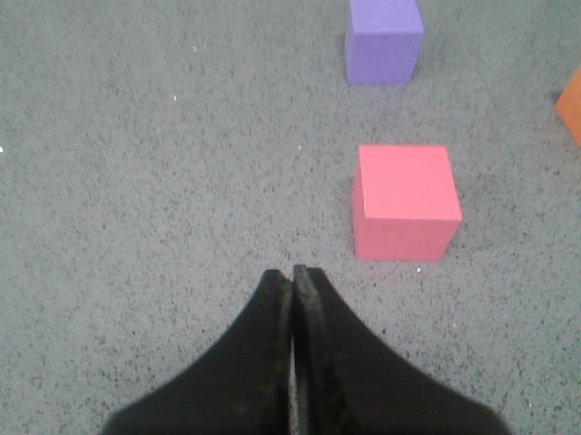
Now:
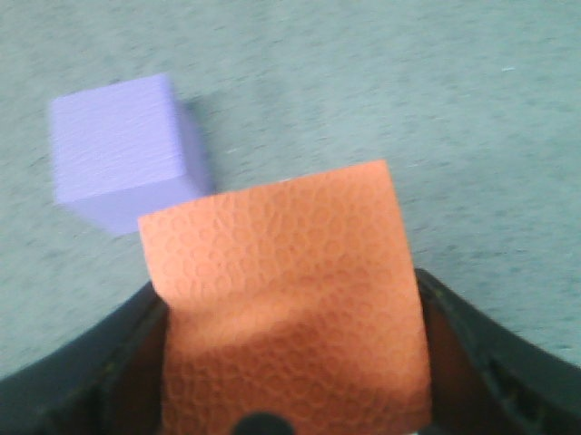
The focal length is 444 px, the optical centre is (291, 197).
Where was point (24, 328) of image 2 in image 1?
[280, 116]
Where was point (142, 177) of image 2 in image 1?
[387, 25]
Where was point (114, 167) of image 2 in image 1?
[371, 20]
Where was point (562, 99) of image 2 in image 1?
out of view
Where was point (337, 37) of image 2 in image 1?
[473, 13]
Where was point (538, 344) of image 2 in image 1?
out of view
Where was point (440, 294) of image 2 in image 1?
on the gripper
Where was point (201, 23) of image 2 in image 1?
out of view
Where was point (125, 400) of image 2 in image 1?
on the gripper
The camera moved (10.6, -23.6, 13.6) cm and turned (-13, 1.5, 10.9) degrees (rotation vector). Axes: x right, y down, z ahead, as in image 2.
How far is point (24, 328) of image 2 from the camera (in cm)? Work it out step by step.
Match in image 1: (280, 116)
Lens distortion: small
Corrected for the turn = (280, 116) rotated by (13, -1.5, -10.9) degrees = (241, 11)
Shift in y = 11 - 328 = -317 px
Pixels from centre = 11 - 197 = -186 px
Depth = (focal length * move down - pixels from centre * move ahead) / shift = (444 * (-23.6) - (-186) * 13.6) / (-317) = (-10478.4 - (-2529.6)) / (-317) = -7948.8 / (-317) = 25.1 cm
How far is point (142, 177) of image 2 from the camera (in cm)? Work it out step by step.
Match in image 1: (387, 25)
Lens distortion: small
Corrected for the turn = (387, 25) rotated by (13, -1.5, -10.9) degrees = (338, -120)
Shift in y = -120 - 177 = -297 px
Pixels from centre = -120 - 197 = -317 px
Depth = (focal length * move down - pixels from centre * move ahead) / shift = (444 * (-23.6) - (-317) * 13.6) / (-297) = (-10478.4 - (-4311.2)) / (-297) = -6167.2 / (-297) = 20.8 cm
